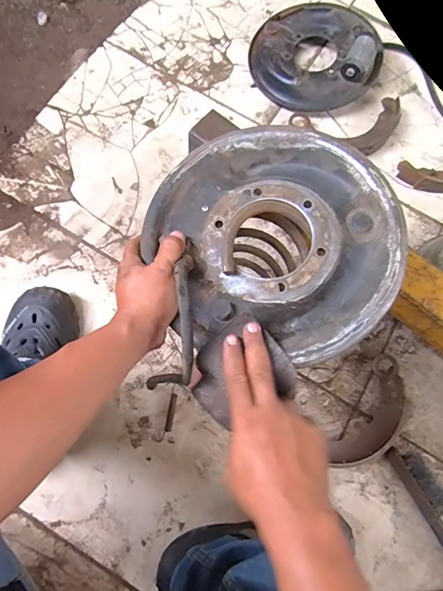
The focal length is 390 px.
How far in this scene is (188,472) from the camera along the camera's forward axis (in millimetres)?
631

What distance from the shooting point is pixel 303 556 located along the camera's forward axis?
262 millimetres

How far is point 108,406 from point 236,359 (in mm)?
361

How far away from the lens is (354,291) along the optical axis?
1.320 feet

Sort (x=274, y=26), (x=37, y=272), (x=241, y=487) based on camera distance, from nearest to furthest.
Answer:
(x=241, y=487), (x=37, y=272), (x=274, y=26)

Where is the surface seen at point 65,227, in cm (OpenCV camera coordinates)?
(-29.0, -12.6, 72.8)

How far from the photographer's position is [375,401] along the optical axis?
0.669 meters

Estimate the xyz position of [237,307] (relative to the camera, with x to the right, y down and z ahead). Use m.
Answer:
(0.016, 0.012, 0.404)

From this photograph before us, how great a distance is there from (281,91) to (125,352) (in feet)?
2.245

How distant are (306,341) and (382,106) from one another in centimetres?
66.1

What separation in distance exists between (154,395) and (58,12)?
0.833 metres

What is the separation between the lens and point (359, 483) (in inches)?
25.30

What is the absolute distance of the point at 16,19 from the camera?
2.749 feet

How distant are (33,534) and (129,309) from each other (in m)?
0.452

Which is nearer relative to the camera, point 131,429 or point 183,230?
point 183,230

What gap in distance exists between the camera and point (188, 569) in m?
0.495

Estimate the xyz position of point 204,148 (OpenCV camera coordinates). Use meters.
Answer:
(-0.019, -0.169, 0.448)

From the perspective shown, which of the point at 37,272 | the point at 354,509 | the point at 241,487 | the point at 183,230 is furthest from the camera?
the point at 37,272

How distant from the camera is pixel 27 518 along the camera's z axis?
59.4 cm

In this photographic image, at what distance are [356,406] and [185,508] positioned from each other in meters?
0.326

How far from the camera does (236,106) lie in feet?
2.683

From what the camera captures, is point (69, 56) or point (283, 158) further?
point (69, 56)

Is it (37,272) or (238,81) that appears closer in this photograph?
(37,272)
